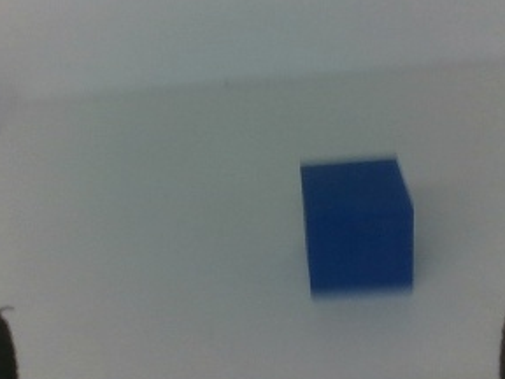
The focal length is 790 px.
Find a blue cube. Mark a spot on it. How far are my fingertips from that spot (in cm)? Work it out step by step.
Where the fingertips would meet: pixel (266, 354), depth ≈ 11.9 cm
Blue cube: pixel (355, 223), depth ≈ 37.3 cm
Ahead = object depth - fingertip depth = 37.3 - 11.9 = 25.4 cm
Right of the fingertips ≈ 5.0 cm
Down from the fingertips ≈ 0.0 cm
Straight-line distance = √(ahead² + right² + down²) = √(25.4² + 5.0² + 0.0²) = 25.9 cm
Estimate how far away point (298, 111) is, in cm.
58.2
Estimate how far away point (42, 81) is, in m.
0.640
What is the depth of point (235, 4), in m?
0.604
